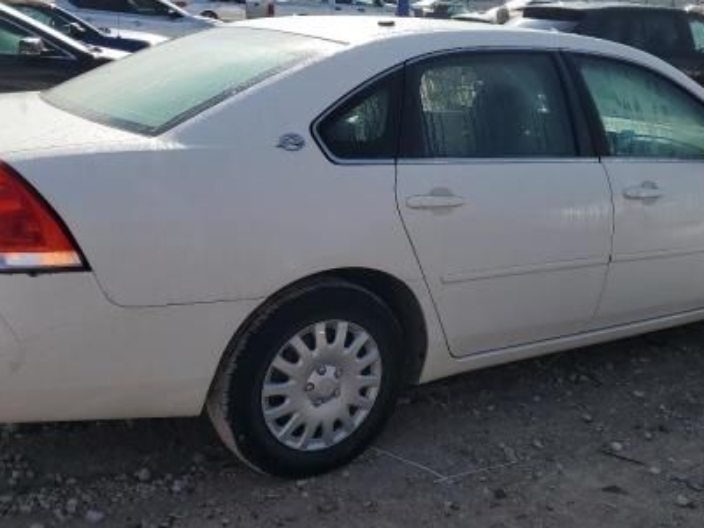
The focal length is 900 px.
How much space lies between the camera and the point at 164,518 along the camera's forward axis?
304 centimetres

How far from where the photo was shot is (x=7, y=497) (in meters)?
3.09

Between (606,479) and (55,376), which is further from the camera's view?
(606,479)

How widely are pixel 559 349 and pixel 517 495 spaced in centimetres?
81

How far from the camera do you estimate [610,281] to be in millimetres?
3831

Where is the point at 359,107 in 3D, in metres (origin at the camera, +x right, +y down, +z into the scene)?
(0.03, -0.56, 3.18)

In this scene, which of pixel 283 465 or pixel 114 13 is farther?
pixel 114 13

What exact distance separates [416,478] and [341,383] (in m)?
0.48

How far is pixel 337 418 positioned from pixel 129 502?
775 mm

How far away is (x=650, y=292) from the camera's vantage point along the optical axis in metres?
4.02

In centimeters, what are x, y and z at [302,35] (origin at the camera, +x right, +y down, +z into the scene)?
(-19, -89, 350)

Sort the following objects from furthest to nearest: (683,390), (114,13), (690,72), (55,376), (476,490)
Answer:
(114,13) > (690,72) > (683,390) > (476,490) > (55,376)

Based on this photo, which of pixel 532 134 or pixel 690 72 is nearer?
pixel 532 134

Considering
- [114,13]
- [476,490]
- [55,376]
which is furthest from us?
[114,13]

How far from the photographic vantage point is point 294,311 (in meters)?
3.04

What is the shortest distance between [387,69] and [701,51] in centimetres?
892

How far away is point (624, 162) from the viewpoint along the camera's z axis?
3.81 m

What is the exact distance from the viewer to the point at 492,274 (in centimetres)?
345

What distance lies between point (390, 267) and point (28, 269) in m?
1.21

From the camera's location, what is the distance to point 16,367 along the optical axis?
8.81 ft

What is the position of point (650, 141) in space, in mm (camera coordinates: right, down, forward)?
(1356, -558, 4001)

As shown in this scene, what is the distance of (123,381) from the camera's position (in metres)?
2.84

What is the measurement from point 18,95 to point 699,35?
943cm
